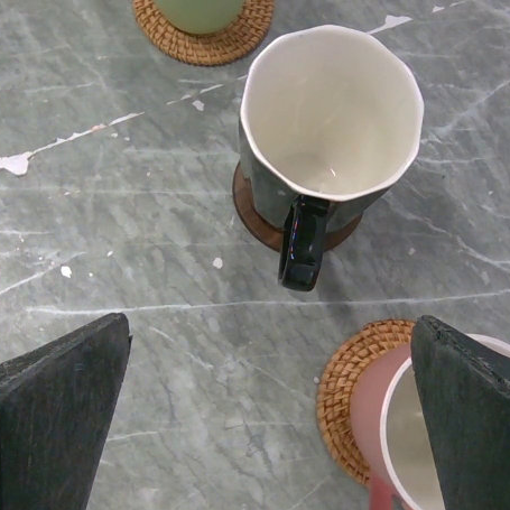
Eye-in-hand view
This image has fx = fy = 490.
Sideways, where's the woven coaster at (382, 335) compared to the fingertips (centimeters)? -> Right: 6.7 cm.
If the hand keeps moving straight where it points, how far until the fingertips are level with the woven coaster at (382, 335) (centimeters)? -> 8.7 cm.
